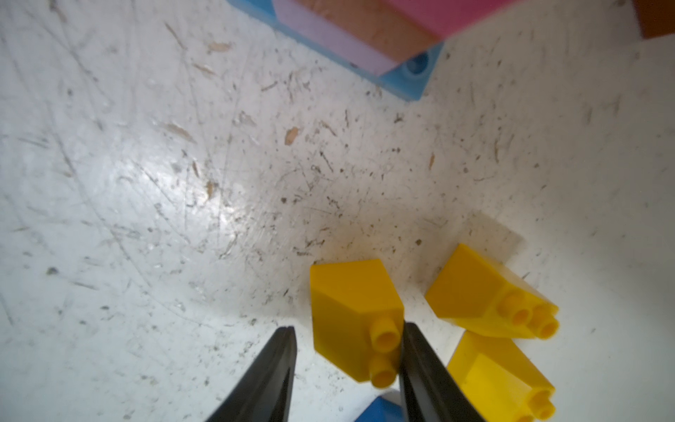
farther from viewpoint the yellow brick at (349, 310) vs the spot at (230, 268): The spot at (230, 268)
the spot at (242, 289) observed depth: 10.3cm
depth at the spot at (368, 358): 7.7cm
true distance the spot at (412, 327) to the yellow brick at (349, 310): 2.5cm
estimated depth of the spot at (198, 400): 11.6cm
